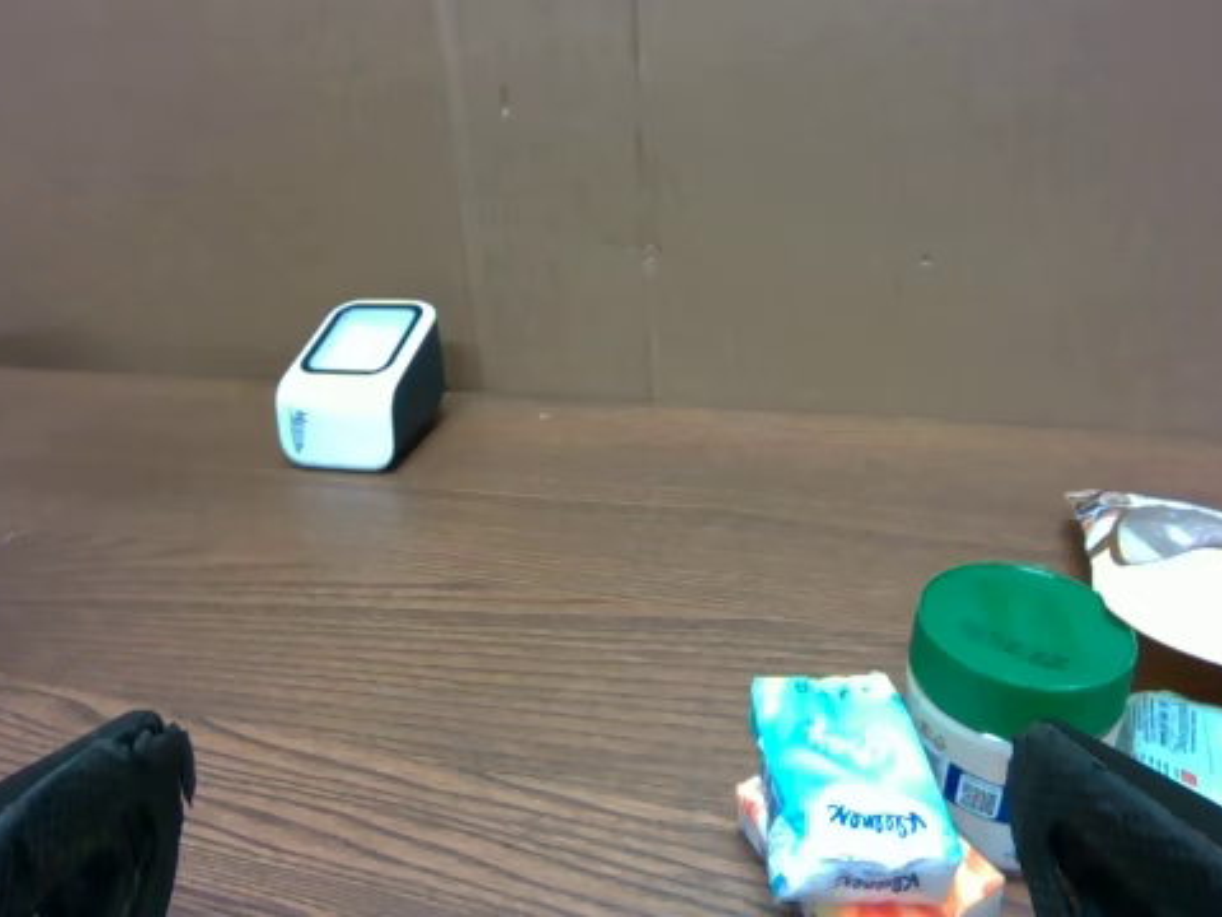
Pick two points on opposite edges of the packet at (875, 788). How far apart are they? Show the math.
Real size ≈ 5.0 cm
Edge pixels: (768, 794), (935, 786)
Size in pixels = sqrt((935 - 768)^2 + (794 - 786)^2) = 167 px
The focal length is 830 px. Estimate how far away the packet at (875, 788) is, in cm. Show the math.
Depth = focal length * real size / size in pixels = 830 * 5.0 / 167 = 24.9 cm
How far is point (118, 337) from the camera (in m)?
0.821
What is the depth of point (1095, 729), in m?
0.248
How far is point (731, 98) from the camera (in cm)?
54.2
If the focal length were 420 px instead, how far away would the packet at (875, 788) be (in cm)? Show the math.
Depth = focal length * real size / size in pixels = 420 * 5.0 / 167 = 12.6 cm
